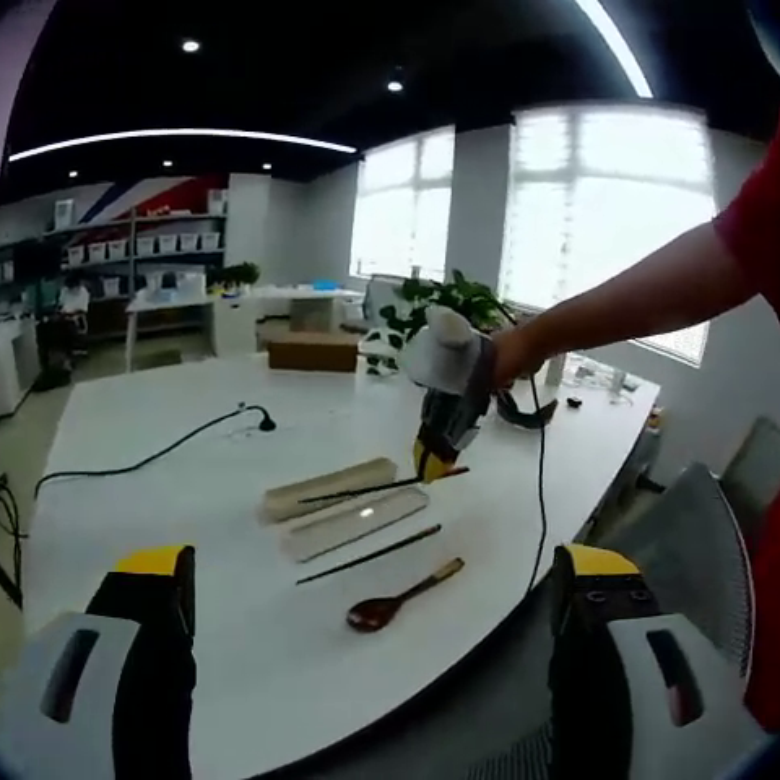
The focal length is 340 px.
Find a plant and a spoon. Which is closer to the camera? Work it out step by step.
Plant: at (472, 299), depth ≈ 107.6 cm
Spoon: at (371, 613), depth ≈ 32.7 cm
Compare the depths: 32.7 < 107.6
Closer to the camera: spoon
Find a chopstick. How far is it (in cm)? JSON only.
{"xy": [428, 532], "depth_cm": 47.9}
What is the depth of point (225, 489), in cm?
51.6
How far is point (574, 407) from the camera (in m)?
1.024
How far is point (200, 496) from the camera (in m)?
0.491
